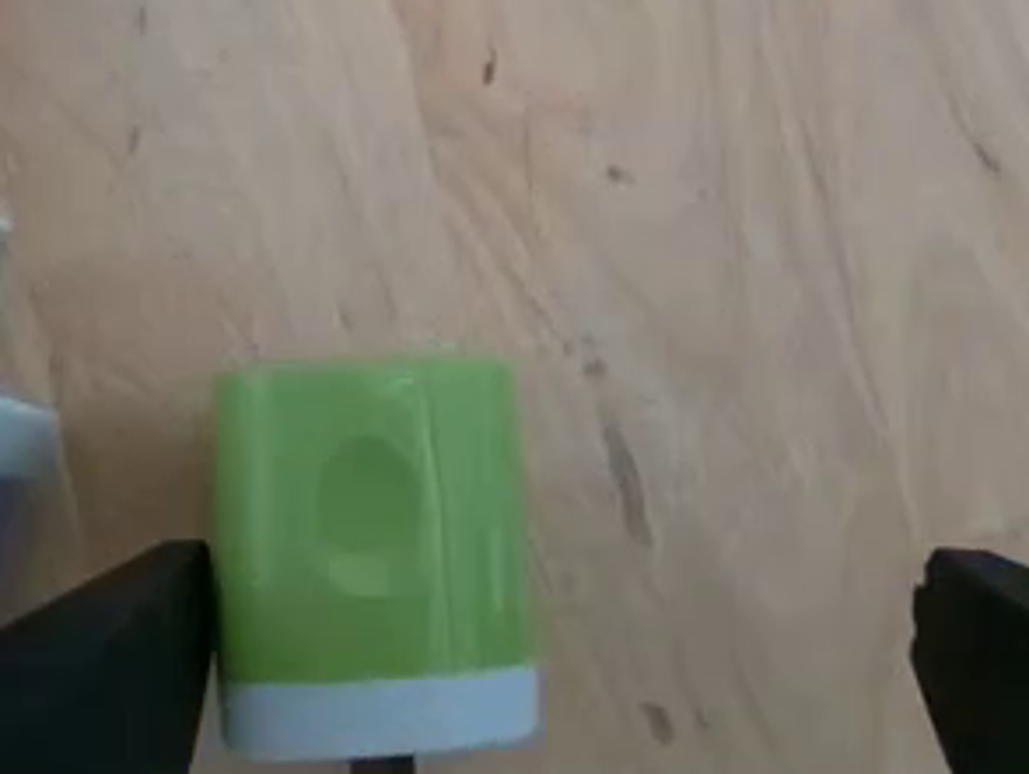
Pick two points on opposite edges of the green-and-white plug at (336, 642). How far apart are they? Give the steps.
Physical size ≈ 2.7 cm
Edges: (221, 649), (528, 632)
Apparent size = √((528 − 221)² + (649 − 632)²) = 307 px
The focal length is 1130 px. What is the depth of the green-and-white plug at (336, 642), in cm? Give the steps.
Depth = focal length × physical size / apparent size = 1130 × 2.7 / 307 = 9.9 cm
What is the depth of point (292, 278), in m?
0.125
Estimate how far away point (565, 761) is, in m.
0.125
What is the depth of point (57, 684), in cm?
7.4
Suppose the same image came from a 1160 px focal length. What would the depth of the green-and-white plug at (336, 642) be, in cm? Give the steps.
Depth = focal length × physical size / apparent size = 1160 × 2.7 / 307 = 10.2 cm
